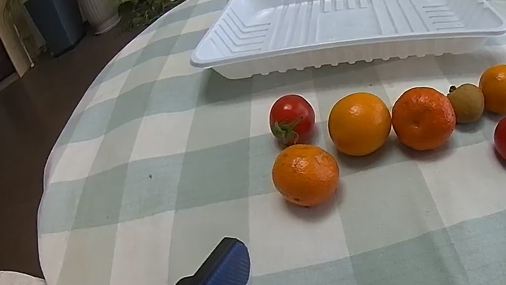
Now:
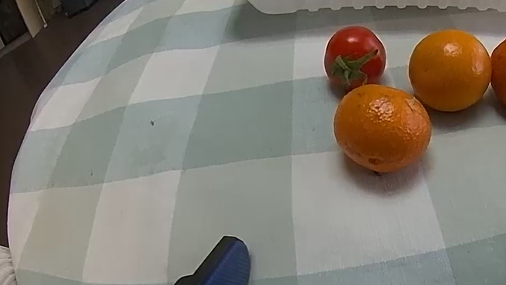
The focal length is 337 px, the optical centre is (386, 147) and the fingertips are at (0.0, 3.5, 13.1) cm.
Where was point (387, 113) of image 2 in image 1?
[301, 168]
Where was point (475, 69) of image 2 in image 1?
[375, 123]
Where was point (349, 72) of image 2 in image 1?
[285, 133]
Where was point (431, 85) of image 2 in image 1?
[341, 140]
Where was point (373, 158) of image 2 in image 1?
[296, 198]
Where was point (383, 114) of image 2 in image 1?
[298, 169]
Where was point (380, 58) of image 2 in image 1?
[308, 118]
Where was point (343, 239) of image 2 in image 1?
[279, 254]
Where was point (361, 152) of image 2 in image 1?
[288, 194]
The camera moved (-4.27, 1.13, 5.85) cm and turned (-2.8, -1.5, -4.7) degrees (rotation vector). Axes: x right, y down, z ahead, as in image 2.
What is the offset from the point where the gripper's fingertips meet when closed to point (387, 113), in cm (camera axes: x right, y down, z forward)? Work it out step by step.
Same point in image 1: (301, 168)
Lens distortion: small
Without the rotation = (301, 168) rotated by (2.8, 1.5, 4.7) degrees = (310, 145)
Shift in x = 310 − 387 = -77 px
Pixels from centre = 310 − 386 = -76 px
Depth = (focal length × move right − pixels from centre × move ahead) / shift = (337 × (-4.27) − (-76) × 5.85) / (-77) = (-1438.99 − (-444.6)) / (-77) = -994.39 / (-77) = 12.9 cm
Right of the camera = (x − centre x) × depth / focal length = (387 − 386) × 12.9 / 337 = 0.0 cm
Down from the camera = (y − centre y) × depth / focal length = (113 − 147) × 12.9 / 337 = -1.3 cm
Offset = (right, down, depth) − fingertips = (0.0, -1.3, 12.9) − (0.0, 3.5, 13.1) = (0.0, -4.8, -0.2) cm
Between the fingers? no
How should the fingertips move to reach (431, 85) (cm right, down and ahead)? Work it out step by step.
Same point in image 1: (341, 140)
Lens distortion: small
Without the rotation = (341, 140) rotated by (2.8, 1.5, 4.7) degrees = (351, 120)
Shift in x = 351 − 431 = -80 px
Pixels from centre = 351 − 386 = -35 px
Depth = (focal length × move right − pixels from centre × move ahead) / shift = (337 × (-4.27) − (-35) × 5.85) / (-80) = (-1438.99 − (-204.75)) / (-80) = -1234.24 / (-80) = 15.4 cm
Right of the camera = (x − centre x) × depth / focal length = (431 − 386) × 15.4 / 337 = 2.1 cm
Down from the camera = (y − centre y) × depth / focal length = (85 − 147) × 15.4 / 337 = -2.8 cm
Offset = (right, down, depth) − fingertips = (2.1, -2.8, 15.4) − (0.0, 3.5, 13.1) = (2.1, -6.3, 2.3) cm
Between the fingers? no
